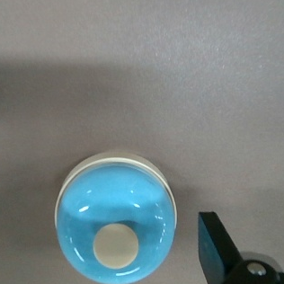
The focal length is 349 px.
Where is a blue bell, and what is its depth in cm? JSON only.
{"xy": [115, 232], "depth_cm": 14.9}
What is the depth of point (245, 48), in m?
0.185
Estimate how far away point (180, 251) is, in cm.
19.2
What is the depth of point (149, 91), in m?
0.186
